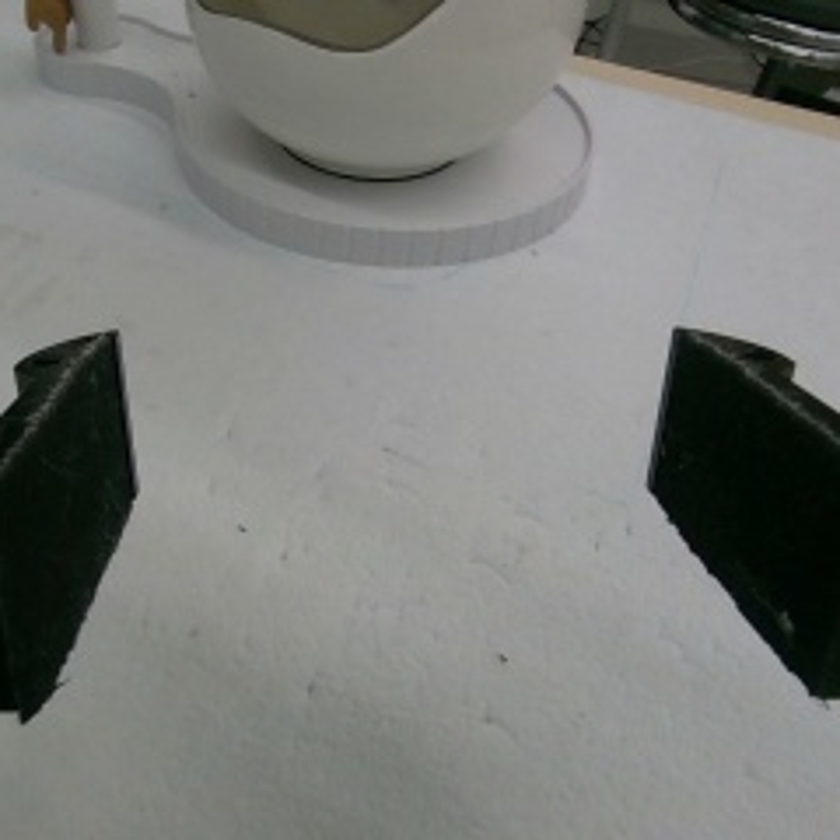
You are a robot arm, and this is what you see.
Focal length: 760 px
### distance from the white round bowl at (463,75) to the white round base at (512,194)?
5.9 centimetres.

